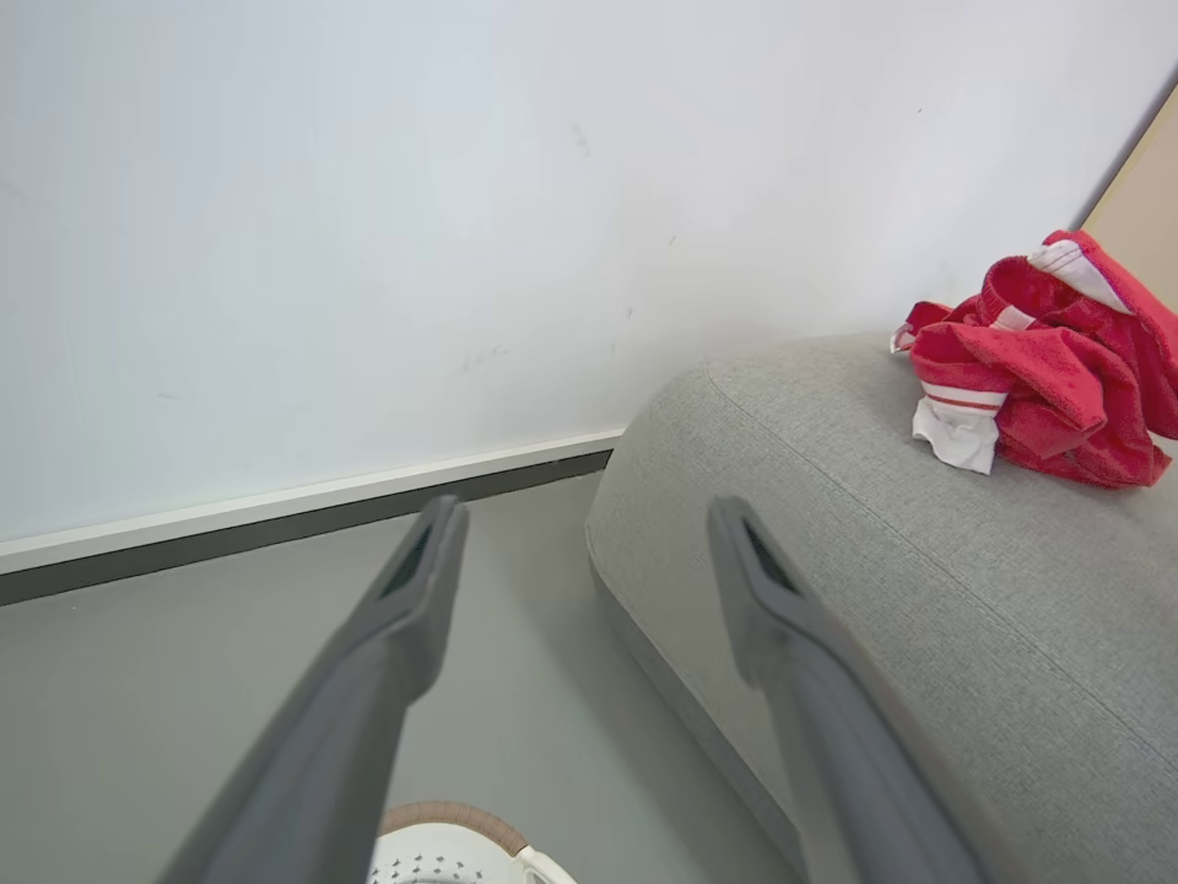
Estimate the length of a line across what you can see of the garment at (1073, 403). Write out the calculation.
True span ≈ 17.3 cm
Edge pixels: (1005, 259), (1113, 486)
Apparent span = √((1113 - 1005)² + (486 - 259)²) = 251 px
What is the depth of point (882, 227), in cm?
91.6
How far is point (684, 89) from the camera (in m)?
0.58
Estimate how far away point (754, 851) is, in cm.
52.2
